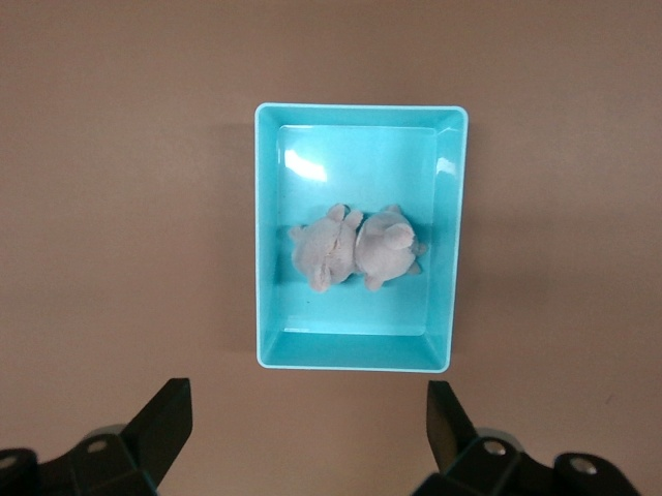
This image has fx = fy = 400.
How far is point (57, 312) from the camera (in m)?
0.601
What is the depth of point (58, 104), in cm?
55.1
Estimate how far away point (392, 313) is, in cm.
59.5
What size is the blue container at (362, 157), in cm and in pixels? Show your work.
Real size: about 32.5 cm
Opposite edges: (357, 369), (361, 106)
Apparent size = sqrt((361 - 357)^2 + (369 - 106)^2) = 263 px
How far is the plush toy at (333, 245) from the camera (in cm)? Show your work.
Real size: about 9.0 cm
Opposite edges: (295, 266), (355, 234)
Apparent size = sqrt((355 - 295)^2 + (266 - 234)^2) = 68 px
Depth = focal length * real size / apparent size = 400 * 9.0 / 68 = 52.9 cm
